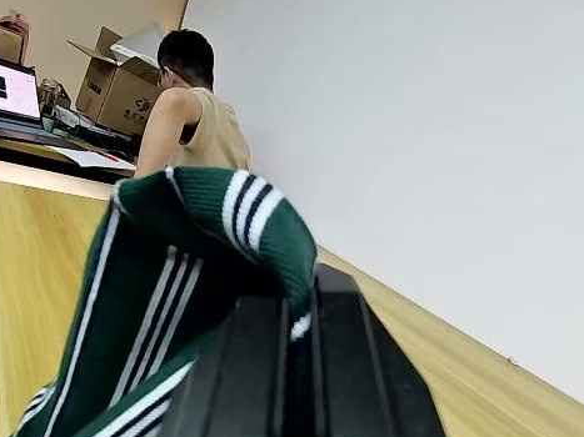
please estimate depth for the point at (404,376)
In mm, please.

63

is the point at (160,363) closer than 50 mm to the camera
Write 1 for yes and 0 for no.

0

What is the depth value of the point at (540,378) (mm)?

635

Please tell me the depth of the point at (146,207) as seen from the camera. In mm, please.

95

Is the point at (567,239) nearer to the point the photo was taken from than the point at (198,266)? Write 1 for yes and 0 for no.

0

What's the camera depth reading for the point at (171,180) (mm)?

88

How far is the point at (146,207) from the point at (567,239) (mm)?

715

